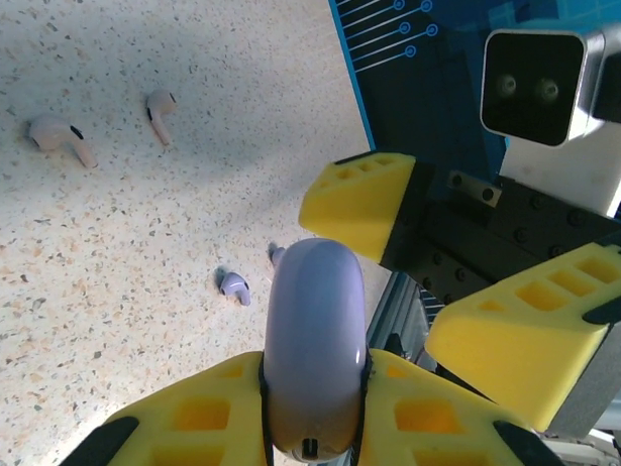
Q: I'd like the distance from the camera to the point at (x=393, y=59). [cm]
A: The point at (x=393, y=59) appears at a camera distance of 64.9 cm.
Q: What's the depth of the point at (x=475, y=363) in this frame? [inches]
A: From the viewpoint of this photo, the point at (x=475, y=363) is 4.1 in away.
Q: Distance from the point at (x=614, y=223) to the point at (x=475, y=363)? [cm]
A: The 3D distance between the point at (x=475, y=363) and the point at (x=614, y=223) comes to 8.4 cm.
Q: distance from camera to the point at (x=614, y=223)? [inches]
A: Along the camera's viewing axis, the point at (x=614, y=223) is 5.5 in out.
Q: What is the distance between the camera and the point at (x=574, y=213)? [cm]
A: Relative to the camera, the point at (x=574, y=213) sits at a depth of 15.0 cm.
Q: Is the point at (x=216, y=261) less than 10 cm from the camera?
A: Nope.
